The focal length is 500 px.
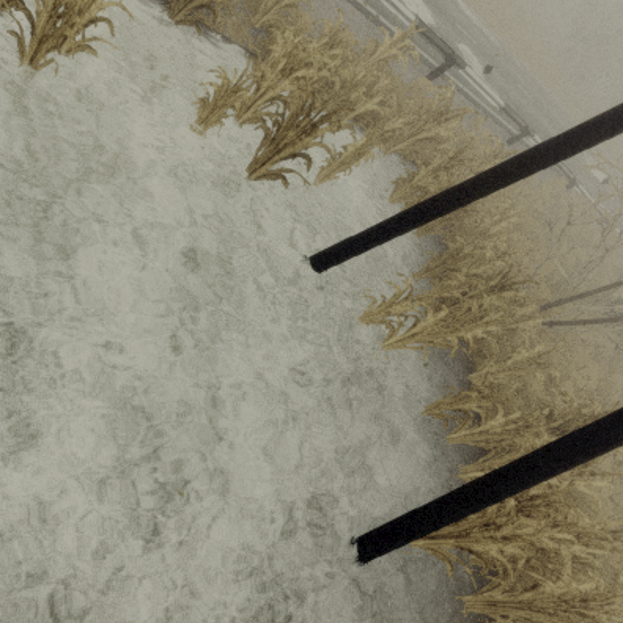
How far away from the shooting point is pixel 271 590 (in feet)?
17.3

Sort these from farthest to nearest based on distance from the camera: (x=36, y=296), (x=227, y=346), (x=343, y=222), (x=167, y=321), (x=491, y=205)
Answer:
(x=491, y=205) > (x=343, y=222) > (x=227, y=346) > (x=167, y=321) > (x=36, y=296)

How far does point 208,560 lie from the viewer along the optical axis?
4.90 meters

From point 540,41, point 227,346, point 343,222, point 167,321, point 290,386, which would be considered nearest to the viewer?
point 167,321

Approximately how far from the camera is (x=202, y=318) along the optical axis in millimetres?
5843

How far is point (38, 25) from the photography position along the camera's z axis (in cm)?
470

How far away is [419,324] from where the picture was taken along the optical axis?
7.53 meters

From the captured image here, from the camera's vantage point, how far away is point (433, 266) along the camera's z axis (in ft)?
31.1

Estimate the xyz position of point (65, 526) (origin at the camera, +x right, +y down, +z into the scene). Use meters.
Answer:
(-2.04, 1.76, 4.10)

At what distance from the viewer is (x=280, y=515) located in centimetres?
568

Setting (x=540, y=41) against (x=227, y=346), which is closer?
(x=227, y=346)

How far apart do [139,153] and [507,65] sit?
67.1 feet

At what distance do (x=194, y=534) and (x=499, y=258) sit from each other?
22.4 feet

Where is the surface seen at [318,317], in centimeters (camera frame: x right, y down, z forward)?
(6, 6, 735)

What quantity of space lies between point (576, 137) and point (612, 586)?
6.68 metres

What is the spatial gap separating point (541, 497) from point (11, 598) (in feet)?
19.0

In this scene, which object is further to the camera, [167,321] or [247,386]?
[247,386]

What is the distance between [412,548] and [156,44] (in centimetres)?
786

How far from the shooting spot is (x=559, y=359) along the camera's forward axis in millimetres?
11533

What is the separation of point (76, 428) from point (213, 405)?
1526 millimetres

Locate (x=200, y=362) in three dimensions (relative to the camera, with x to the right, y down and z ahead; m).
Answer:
(-1.27, 0.56, 5.62)

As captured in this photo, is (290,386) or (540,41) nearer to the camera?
(290,386)

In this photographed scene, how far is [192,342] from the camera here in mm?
5632
